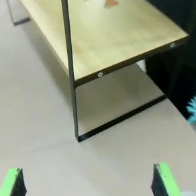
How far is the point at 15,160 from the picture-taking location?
401mm

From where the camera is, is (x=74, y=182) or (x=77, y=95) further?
(x=77, y=95)

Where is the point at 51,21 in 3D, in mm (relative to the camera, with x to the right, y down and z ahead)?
(-74, -125, 377)

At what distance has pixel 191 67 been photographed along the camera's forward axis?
0.645 metres

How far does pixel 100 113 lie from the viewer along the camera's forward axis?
18.22 inches

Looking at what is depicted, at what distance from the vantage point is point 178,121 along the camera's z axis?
0.457 metres

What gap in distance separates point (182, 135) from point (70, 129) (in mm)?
212

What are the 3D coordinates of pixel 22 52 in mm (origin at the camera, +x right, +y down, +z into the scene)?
(-182, -111, 562)

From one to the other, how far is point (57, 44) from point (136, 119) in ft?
0.696

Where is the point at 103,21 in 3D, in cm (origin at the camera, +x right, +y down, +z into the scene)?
(1.0, -12.3, 37.7)

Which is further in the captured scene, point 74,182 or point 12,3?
point 12,3

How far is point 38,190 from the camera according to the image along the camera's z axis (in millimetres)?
371

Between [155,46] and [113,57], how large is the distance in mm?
67

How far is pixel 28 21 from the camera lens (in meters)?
0.639

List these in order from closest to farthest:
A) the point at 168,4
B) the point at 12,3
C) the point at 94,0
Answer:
the point at 94,0, the point at 168,4, the point at 12,3

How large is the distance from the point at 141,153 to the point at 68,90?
195 millimetres

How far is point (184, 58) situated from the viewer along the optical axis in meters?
0.636

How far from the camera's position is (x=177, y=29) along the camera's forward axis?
0.370m

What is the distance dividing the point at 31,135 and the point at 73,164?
0.316 feet

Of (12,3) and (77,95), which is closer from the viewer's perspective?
(77,95)

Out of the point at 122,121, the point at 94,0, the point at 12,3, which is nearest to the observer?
the point at 94,0

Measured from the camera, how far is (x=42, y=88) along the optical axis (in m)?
0.496

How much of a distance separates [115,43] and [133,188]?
230mm
